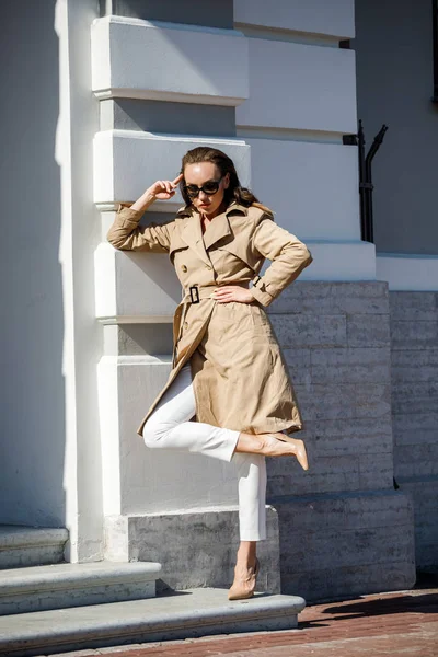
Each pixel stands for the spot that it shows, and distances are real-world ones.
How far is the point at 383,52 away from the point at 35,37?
3.56 m

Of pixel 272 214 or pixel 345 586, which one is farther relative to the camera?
pixel 345 586

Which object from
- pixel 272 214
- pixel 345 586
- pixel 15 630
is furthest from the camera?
pixel 345 586

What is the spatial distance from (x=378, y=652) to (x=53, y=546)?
6.45ft

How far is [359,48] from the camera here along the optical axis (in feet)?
40.7

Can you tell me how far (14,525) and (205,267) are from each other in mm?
1789

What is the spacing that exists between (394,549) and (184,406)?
284 cm

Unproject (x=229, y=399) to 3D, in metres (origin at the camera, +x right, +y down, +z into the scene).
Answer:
(0.05, 0.33, 8.87)

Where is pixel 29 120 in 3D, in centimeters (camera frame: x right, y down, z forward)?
(-99, -108, 973)

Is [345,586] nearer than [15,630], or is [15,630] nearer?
[15,630]

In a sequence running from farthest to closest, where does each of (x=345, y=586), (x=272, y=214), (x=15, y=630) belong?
(x=345, y=586) > (x=272, y=214) > (x=15, y=630)

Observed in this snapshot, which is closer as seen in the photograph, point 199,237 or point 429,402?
point 199,237

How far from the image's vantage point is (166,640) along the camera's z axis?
326 inches

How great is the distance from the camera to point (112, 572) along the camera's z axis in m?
8.82

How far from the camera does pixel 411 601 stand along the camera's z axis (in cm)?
1058

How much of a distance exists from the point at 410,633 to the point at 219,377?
4.94 feet

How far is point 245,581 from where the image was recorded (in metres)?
8.78

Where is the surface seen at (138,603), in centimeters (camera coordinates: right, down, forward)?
(-38, 129, 876)

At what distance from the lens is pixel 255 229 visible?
905 centimetres

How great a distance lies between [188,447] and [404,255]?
3947 millimetres

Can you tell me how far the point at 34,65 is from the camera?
9682 millimetres

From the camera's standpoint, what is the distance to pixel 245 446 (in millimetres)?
8700

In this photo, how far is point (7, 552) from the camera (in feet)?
29.5
